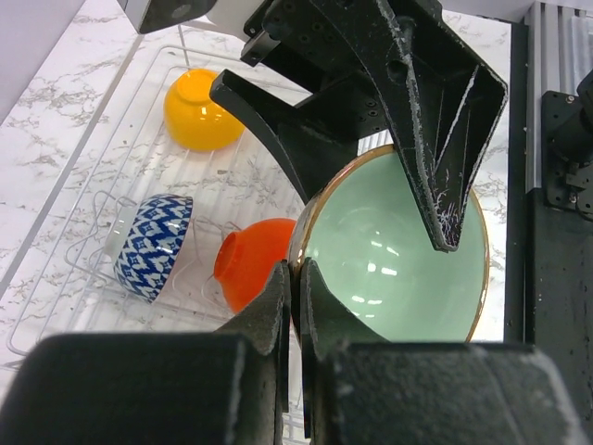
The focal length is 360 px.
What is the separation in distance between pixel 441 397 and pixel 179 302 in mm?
424

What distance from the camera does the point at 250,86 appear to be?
19.9 centimetres

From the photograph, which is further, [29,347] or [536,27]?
[536,27]

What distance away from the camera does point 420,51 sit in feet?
0.502

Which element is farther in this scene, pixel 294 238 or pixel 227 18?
pixel 227 18

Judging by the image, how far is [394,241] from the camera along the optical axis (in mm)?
187

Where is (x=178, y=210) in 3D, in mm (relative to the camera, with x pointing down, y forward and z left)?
(-12, 337, 115)

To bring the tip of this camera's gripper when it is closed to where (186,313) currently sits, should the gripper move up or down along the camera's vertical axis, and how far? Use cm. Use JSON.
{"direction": "down", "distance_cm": 8.5}

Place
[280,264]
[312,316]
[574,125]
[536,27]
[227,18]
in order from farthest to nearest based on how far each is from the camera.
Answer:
[536,27], [574,125], [227,18], [280,264], [312,316]

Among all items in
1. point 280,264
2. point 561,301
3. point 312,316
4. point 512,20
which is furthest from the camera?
point 512,20

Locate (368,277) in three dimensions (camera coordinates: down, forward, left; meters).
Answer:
(0.028, 0.185, -0.034)

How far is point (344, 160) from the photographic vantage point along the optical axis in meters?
0.231

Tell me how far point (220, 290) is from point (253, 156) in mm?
186

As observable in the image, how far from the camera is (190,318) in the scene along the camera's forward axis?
413mm

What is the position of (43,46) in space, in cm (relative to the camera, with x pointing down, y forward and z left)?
(-26.4, 53.7, 38.7)

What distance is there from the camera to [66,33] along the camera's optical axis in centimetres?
56.2

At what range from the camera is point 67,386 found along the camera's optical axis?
0.104ft

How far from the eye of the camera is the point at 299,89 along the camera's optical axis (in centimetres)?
54.2

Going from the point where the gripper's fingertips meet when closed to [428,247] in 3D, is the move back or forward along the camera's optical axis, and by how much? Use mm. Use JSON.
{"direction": "forward", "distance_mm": 41}

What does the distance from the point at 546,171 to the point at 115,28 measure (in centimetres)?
68.1

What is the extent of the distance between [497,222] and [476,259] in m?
0.333

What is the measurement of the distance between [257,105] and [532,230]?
0.433 m

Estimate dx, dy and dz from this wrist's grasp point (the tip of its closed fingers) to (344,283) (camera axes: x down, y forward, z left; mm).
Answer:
(10, 28, -22)

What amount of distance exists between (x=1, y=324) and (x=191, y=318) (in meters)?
0.210

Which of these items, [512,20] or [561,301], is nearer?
[561,301]

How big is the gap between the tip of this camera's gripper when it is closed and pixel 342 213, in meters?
0.034

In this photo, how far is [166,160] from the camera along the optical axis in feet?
1.597
